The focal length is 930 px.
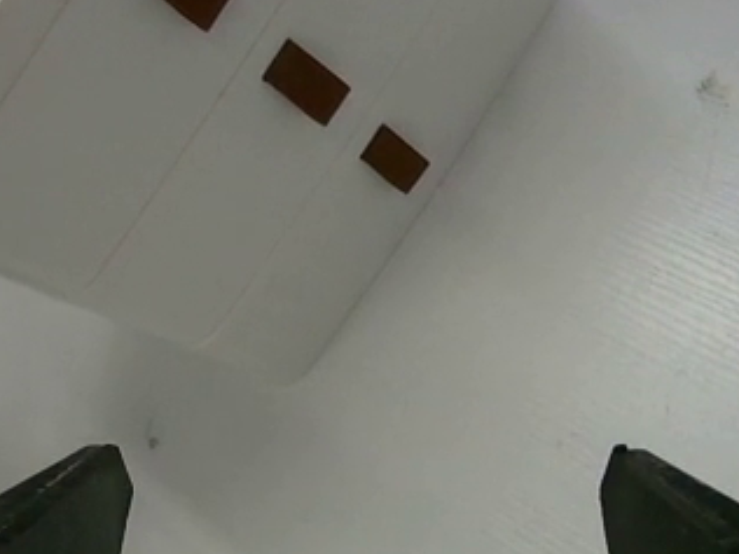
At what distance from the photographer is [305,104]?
1.320 ft

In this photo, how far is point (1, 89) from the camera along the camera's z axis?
1.040ft

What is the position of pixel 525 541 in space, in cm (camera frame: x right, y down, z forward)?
(6.9, 11.7, 40.2)

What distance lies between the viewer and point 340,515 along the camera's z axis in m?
0.455

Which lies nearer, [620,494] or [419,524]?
[620,494]

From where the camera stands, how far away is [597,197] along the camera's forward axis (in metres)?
0.443

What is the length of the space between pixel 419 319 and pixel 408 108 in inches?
4.12

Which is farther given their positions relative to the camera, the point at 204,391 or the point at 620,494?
the point at 204,391

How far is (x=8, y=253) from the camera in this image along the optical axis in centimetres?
35.2

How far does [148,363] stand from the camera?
1.835 feet

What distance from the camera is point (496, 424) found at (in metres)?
0.429

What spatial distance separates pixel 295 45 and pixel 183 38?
5.1 centimetres

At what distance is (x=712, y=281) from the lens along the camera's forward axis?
399mm

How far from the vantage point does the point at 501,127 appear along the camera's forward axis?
485mm

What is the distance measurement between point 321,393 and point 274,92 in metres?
0.168

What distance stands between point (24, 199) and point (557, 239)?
0.242 m

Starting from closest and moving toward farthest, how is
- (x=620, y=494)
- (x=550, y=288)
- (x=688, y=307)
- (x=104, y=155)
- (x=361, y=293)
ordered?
1. (x=620, y=494)
2. (x=104, y=155)
3. (x=688, y=307)
4. (x=550, y=288)
5. (x=361, y=293)

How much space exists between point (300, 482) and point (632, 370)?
179mm

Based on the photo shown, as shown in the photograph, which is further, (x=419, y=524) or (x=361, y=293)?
(x=361, y=293)

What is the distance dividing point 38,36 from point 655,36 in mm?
290

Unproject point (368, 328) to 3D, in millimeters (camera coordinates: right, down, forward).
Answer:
(-1, 28, 486)

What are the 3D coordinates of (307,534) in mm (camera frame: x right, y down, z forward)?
(-31, 131, 461)

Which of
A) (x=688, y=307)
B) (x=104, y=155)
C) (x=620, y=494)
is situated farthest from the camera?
(x=688, y=307)
